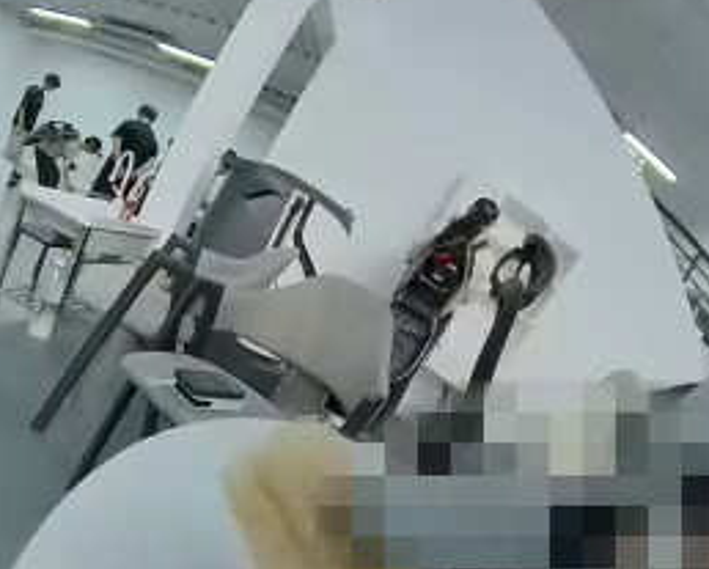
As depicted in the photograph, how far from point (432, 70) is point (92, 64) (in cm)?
476.1

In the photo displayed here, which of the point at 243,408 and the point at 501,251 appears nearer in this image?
the point at 243,408

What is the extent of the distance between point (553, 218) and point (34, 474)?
359.4cm

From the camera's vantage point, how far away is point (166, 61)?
208.15 inches

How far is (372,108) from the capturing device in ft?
11.105

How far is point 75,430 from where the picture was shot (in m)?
1.025

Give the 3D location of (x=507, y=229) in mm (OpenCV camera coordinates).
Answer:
(1126, -434, 3267)

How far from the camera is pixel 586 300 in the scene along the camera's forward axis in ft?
10.940

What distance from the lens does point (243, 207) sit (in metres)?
1.971

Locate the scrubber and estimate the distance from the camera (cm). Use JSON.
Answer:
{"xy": [320, 520], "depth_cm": 11.6}

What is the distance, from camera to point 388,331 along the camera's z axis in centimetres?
106.4

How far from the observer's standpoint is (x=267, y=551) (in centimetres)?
10.9

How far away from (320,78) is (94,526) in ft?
12.218

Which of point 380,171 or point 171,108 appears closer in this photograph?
point 380,171

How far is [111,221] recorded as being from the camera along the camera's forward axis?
6.084ft

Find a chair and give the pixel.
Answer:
(251, 246)

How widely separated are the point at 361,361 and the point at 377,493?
2.988 feet

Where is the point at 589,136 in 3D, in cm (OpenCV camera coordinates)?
(186.0, -125.1, 338.5)

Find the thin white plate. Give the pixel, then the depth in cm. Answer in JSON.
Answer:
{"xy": [127, 551], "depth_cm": 13.0}

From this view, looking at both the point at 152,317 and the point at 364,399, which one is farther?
the point at 152,317
